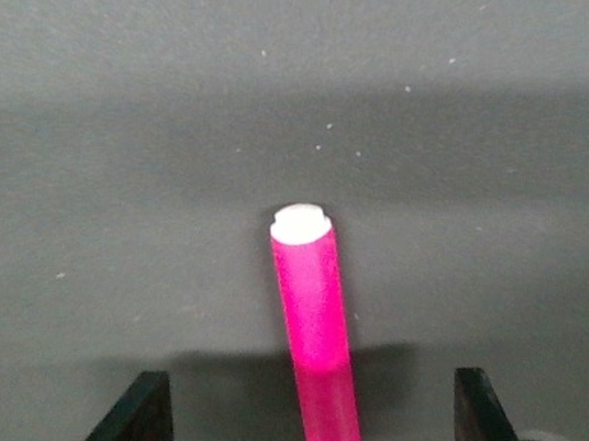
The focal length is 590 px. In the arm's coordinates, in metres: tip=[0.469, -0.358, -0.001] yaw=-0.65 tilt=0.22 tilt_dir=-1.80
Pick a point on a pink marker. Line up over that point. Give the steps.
Pink marker: pixel (318, 356)
Where the gripper would land: (314, 416)
Gap right in the picture ~ 0.001 m
Gap up in the picture ~ 0.021 m
Picture right, in the arm's axes = (cos(yaw), sin(yaw)) = (cos(-0.65), sin(-0.65)) = (0.796, -0.605)
Picture up, in the arm's axes = (-sin(yaw), cos(yaw)) = (0.605, 0.796)
Move = gap right * picture right + gap up * picture up = 0.001 * (0.796, -0.605) + 0.021 * (0.605, 0.796) = (0.014, 0.016) m
New position = tip + move = (0.469, -0.358) + (0.014, 0.016) = (0.483, -0.342) m
Distance to move = sqrt(0.014**2 + 0.016**2) = 0.021 m
Lined up before moving (within 0.02 m)? 0.021 >= 0.02, so no
